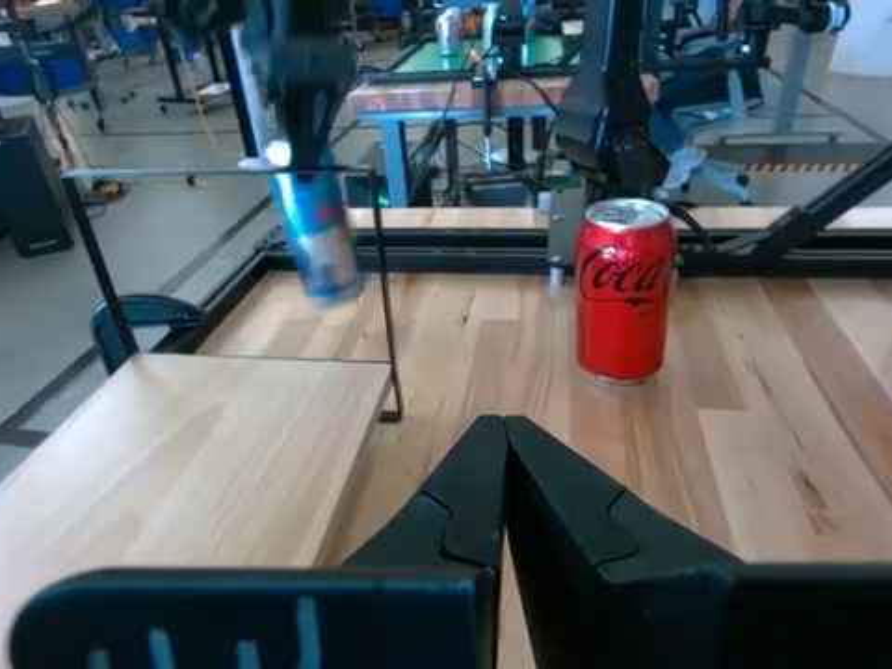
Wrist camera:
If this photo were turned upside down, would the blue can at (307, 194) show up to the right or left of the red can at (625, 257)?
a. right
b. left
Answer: a
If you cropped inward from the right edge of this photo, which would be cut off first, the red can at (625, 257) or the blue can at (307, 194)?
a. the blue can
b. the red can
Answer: b
